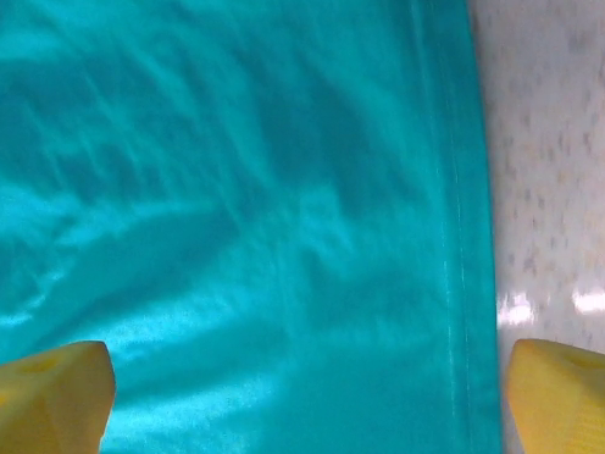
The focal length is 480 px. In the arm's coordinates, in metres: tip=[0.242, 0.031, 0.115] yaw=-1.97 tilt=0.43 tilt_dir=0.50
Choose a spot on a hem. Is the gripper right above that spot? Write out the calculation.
Hem: at (459, 195)
Spot straight below the gripper: (396, 226)
Error right in the image ~ 0.024 m
Error up in the image ~ 0.013 m
Image right, in the arm's axes = (cos(yaw), sin(yaw)) = (cos(-1.97), sin(-1.97)) = (-0.389, -0.921)
Image up, in the arm's axes = (-sin(yaw), cos(yaw)) = (0.921, -0.389)
Move = error right * image right + error up * image up = 0.024 * (-0.389, -0.921) + 0.013 * (0.921, -0.389) = (0.003, -0.027) m
New position = tip + move = (0.242, 0.031) + (0.003, -0.027) = (0.245, 0.004) m
Distance to move = sqrt(0.003**2 + (-0.027)**2) = 0.027 m
Lined up (within 0.02 m)? 0.027 >= 0.02, so no
